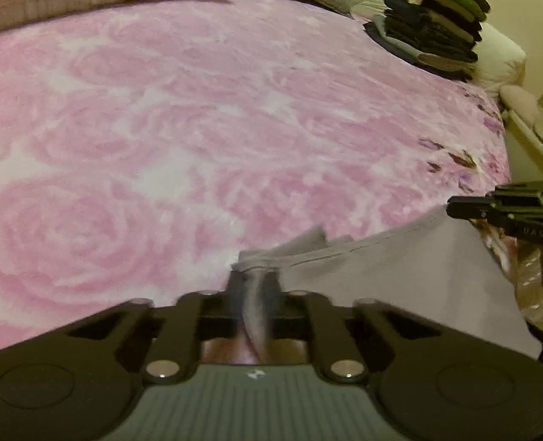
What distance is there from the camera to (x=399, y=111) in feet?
1.467

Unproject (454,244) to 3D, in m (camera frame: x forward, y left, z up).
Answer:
(0.246, -0.161, -0.022)

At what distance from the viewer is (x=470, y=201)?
0.814 ft

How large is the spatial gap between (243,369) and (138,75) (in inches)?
13.62

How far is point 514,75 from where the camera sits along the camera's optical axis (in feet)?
2.988

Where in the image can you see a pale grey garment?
(399, 272)

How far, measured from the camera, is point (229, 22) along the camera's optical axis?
0.526m

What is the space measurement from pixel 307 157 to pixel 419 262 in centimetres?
13.7

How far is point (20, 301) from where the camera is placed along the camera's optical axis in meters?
0.132

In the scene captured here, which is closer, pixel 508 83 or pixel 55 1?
pixel 55 1

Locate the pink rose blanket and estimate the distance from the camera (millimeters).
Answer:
[179, 124], 270 millimeters

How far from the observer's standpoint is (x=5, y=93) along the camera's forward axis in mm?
232

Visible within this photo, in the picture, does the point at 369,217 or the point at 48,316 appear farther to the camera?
the point at 369,217

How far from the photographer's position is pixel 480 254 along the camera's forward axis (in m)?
0.252

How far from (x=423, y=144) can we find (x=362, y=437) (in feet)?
1.390

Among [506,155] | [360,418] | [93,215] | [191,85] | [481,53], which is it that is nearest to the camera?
[360,418]

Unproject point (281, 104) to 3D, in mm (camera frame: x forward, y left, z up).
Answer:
(345, -12, 132)

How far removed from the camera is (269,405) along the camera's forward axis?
0.053 metres

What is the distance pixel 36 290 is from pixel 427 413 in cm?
18.6

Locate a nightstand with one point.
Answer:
(535, 145)
